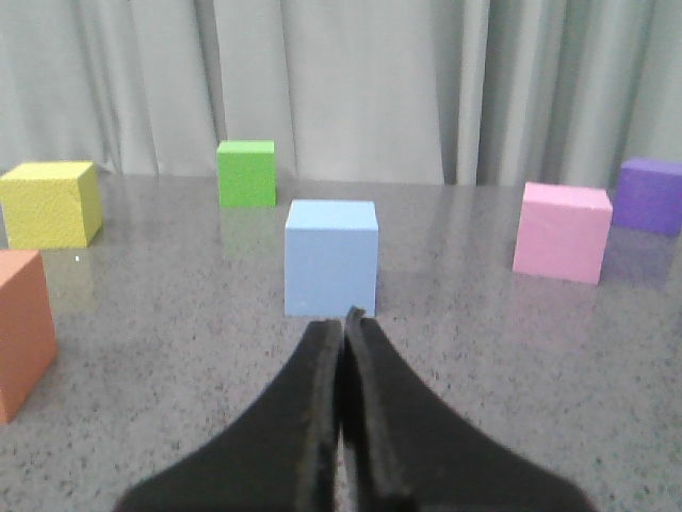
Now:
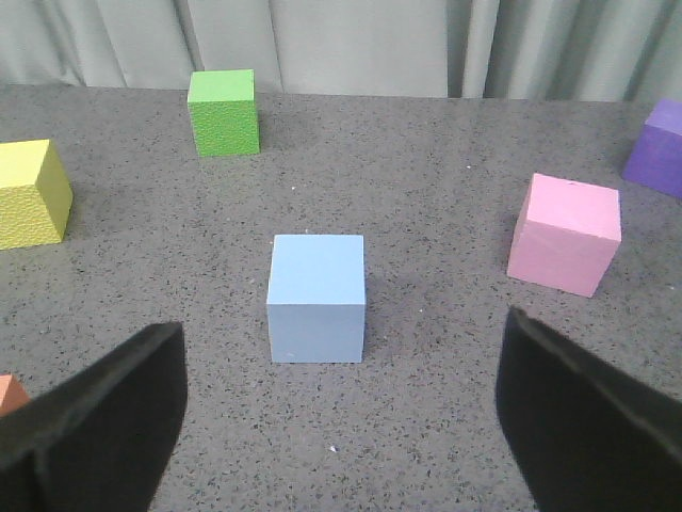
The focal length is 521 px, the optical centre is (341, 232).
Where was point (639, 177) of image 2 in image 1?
[627, 220]
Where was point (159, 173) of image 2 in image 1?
[182, 214]
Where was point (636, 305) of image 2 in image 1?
[643, 290]
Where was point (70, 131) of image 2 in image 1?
[105, 193]
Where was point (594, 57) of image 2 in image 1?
[569, 152]
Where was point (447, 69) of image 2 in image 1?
[441, 160]
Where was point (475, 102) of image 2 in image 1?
[469, 189]
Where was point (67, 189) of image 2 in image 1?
[99, 212]
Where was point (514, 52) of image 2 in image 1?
[499, 149]
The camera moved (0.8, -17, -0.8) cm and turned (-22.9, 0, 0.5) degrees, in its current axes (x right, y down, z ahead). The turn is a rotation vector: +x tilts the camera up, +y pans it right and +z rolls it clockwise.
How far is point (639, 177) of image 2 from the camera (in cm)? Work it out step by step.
Same point in image 1: (627, 220)
Lens distortion: small
Without the rotation = (627, 220) rotated by (22.9, 0, -0.5) degrees = (654, -5)
Shift in y = -5 - 177 = -182 px
Pixels from centre = -5 - 232 = -237 px
Depth = (focal length × move down - pixels from centre × move ahead) / shift = (521 × (-17) - (-237) × (-0.8)) / (-182) = (-8857 - 189.6) / (-182) = -9046.6 / (-182) = 49.7 cm
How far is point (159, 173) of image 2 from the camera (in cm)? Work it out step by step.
Same point in image 1: (182, 214)
Lens distortion: small
Without the rotation = (182, 214) rotated by (22.9, 0, -0.5) degrees = (165, -8)
Shift in y = -8 - 173 = -181 px
Pixels from centre = -8 - 232 = -240 px
Depth = (focal length × move down - pixels from centre × move ahead) / shift = (521 × (-17) - (-240) × (-0.8)) / (-181) = (-8857 - 192) / (-181) = -9049 / (-181) = 50.0 cm
